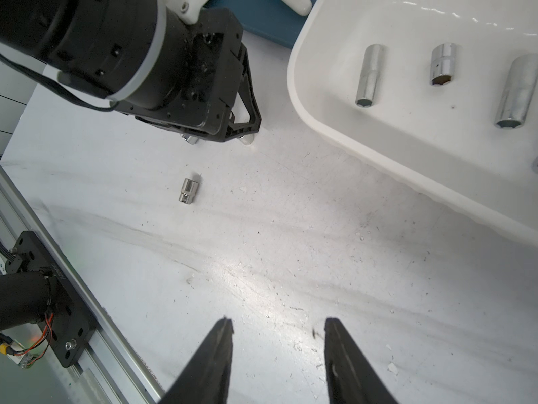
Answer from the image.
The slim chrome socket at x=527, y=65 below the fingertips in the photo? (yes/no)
no
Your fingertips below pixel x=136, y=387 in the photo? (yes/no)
no
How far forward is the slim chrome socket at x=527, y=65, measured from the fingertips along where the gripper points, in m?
0.139
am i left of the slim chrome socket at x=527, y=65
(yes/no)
yes
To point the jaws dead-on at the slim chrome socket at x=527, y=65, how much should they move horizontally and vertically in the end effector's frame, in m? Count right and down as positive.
0.190, -0.098
